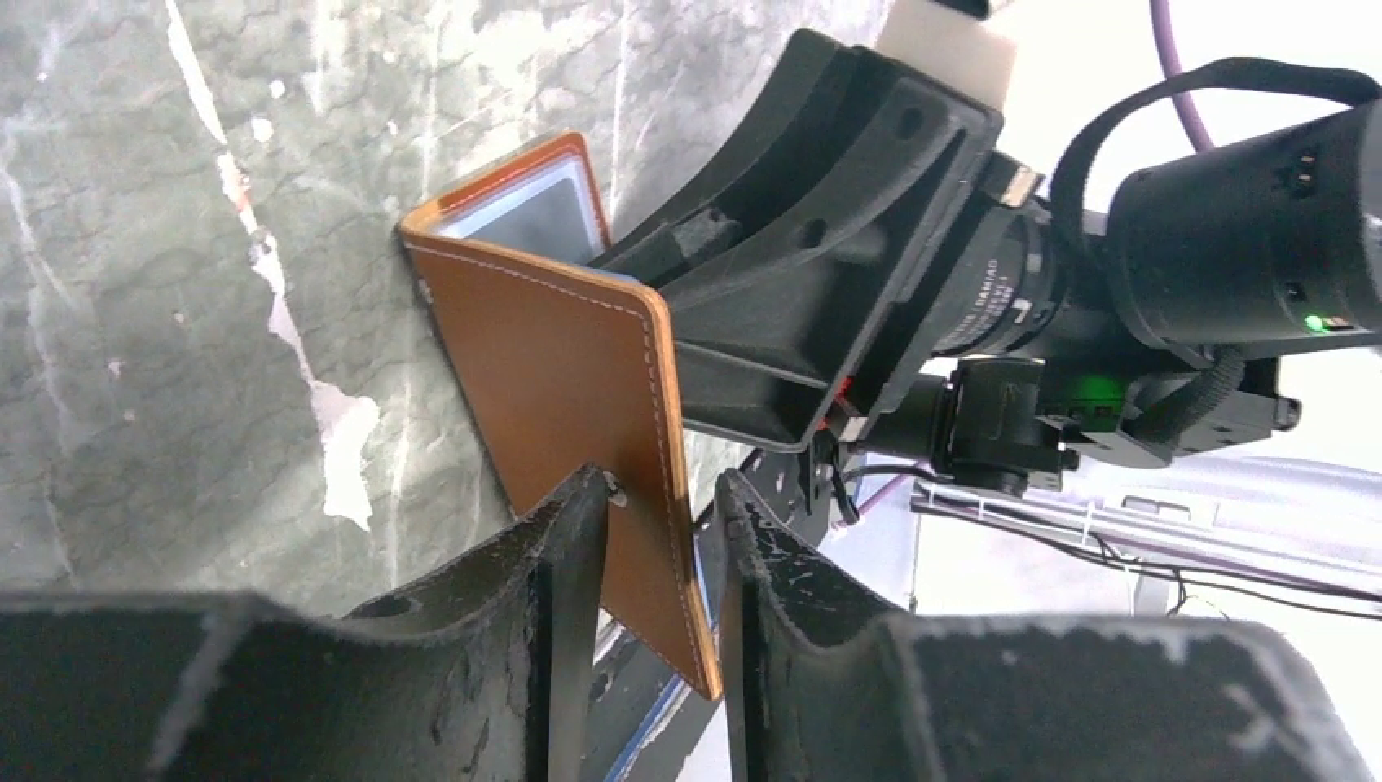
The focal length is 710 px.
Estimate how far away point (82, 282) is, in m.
0.12
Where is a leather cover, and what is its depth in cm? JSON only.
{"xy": [554, 329], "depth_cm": 14.4}
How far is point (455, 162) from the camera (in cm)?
18.0
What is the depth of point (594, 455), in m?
0.16
